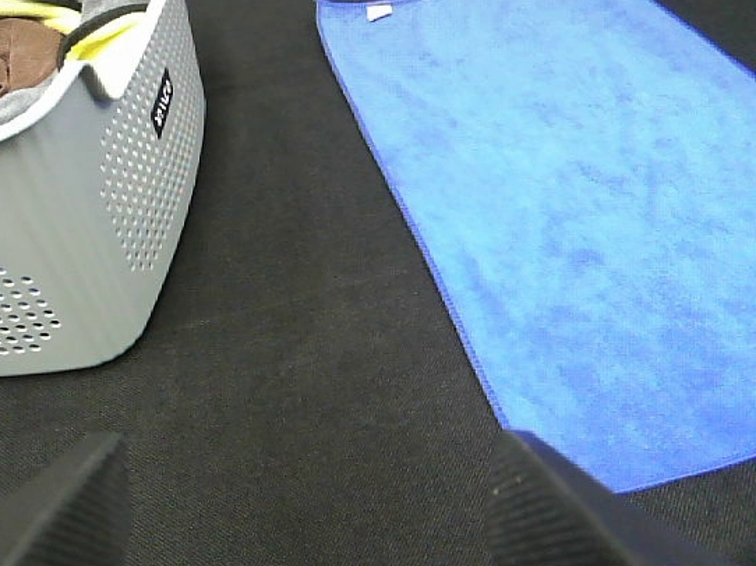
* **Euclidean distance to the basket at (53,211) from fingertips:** 0.279 m.
